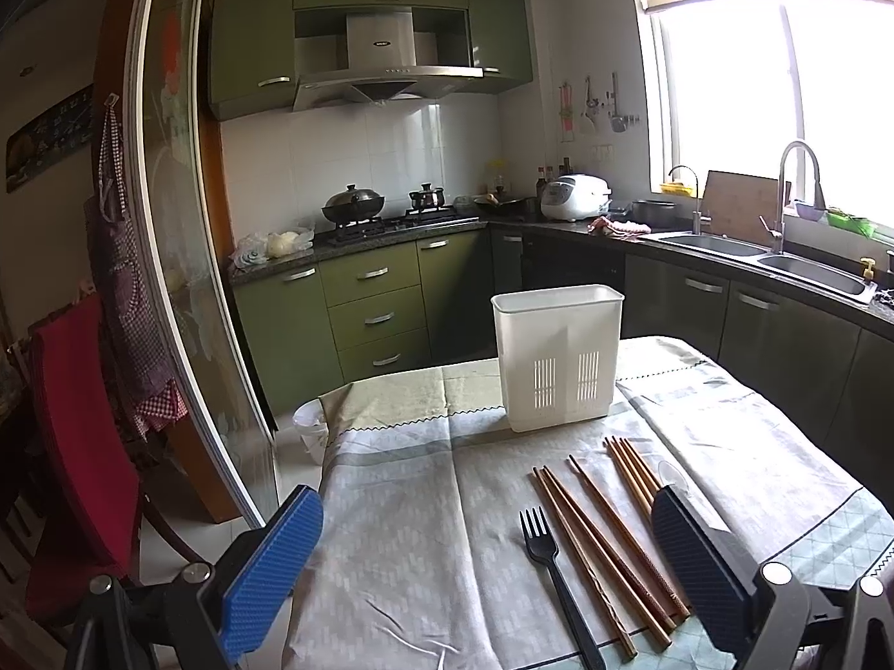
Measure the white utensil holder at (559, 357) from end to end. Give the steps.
Actual span ~ 16.6 cm
Opposite edges: (556, 288), (571, 422)
Apparent span = sqrt((571 - 556)**2 + (422 - 288)**2) = 135 px
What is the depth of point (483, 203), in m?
2.020
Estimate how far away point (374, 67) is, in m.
1.367
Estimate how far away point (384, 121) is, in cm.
189.5
